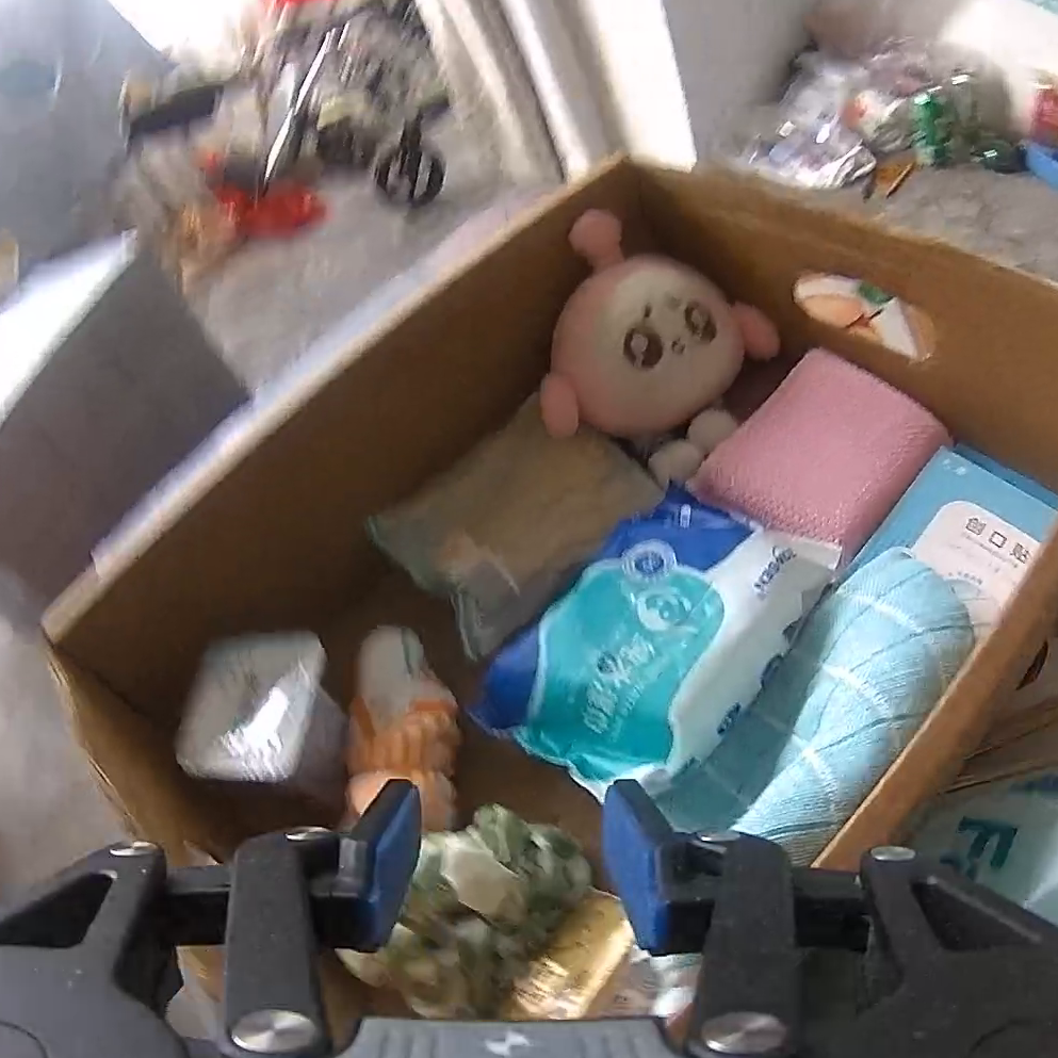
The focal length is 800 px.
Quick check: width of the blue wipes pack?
3.4 inches
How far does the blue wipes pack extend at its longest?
4.9 inches
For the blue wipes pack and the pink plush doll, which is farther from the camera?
the pink plush doll
